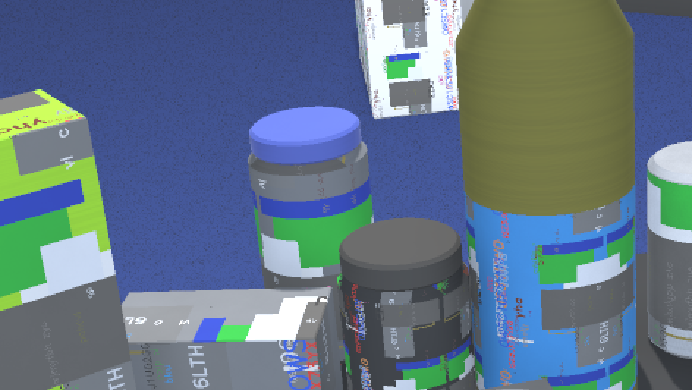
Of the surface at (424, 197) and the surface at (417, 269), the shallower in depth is the surface at (417, 269).
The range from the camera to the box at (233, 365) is 76.6 cm.
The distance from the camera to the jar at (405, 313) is 69.1 cm.
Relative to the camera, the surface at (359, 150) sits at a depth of 83.9 cm.
